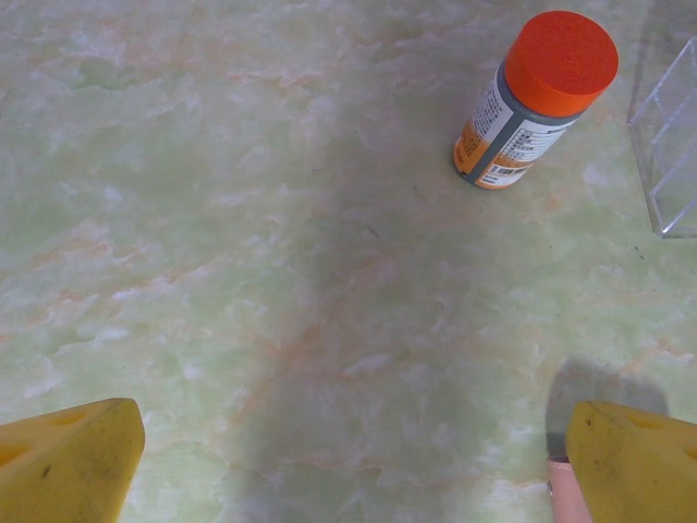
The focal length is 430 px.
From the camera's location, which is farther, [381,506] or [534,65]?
[381,506]

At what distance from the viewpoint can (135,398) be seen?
0.254 m

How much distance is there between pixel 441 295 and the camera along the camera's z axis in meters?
0.284

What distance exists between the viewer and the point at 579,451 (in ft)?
0.295

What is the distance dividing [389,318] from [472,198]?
106 millimetres

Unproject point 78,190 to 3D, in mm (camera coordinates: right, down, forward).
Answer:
(-183, -48, 287)

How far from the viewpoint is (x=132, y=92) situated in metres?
0.310

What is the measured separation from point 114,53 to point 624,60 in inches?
15.86

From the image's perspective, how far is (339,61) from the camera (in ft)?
1.079

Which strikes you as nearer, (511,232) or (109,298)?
(109,298)

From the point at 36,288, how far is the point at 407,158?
0.854 ft

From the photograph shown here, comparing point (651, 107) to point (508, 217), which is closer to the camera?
point (508, 217)

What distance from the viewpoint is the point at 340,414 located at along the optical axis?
0.851 ft

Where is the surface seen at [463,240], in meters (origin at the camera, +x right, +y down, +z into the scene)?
(0.079, -0.014, 0.295)

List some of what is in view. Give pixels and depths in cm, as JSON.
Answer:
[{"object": "small orange-capped bottle", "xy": [532, 100], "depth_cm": 21.5}]

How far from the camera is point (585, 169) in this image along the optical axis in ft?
1.040

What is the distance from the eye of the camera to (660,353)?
0.282m

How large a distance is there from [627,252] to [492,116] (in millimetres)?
150
